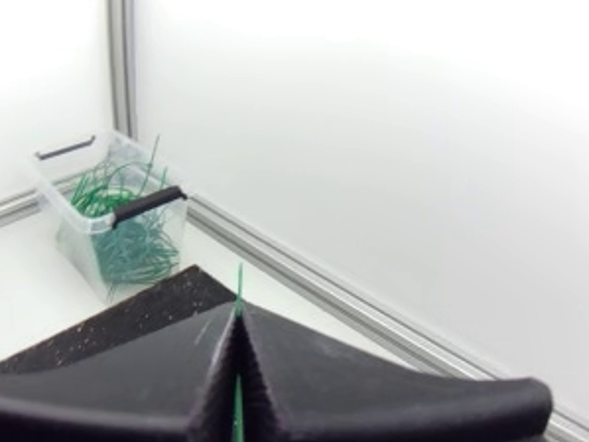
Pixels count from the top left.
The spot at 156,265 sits 65.8 cm from the camera.
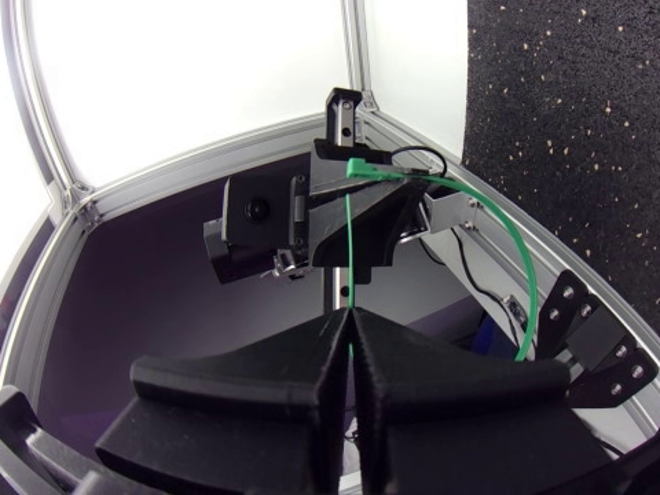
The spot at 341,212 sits 14.2 cm from the camera.
